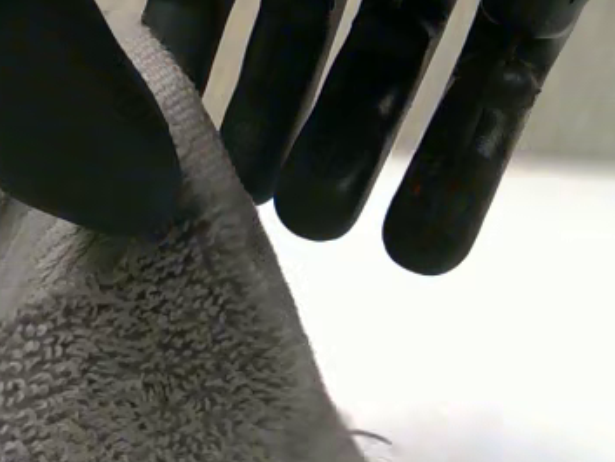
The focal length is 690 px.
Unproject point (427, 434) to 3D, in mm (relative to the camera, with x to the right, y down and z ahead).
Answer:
(52, 90, 307)

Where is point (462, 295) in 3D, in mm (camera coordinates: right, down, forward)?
(91, 39, 422)

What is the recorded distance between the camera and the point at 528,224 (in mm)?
538

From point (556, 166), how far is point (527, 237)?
0.216 metres

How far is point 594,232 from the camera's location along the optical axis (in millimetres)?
518

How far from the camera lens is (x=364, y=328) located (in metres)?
0.388

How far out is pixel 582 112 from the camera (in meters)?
0.677

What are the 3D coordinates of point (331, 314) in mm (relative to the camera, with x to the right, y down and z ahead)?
(13, 49, 404)

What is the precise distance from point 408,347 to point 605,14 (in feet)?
1.402

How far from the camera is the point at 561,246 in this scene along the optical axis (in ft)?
1.616

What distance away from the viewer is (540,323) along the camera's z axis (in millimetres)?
387

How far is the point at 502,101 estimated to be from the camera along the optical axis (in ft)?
0.393

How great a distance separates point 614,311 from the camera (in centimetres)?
39.8

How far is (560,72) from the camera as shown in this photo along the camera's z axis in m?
0.674

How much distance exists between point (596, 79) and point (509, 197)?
0.511 ft

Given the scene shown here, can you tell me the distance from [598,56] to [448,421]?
0.463 meters
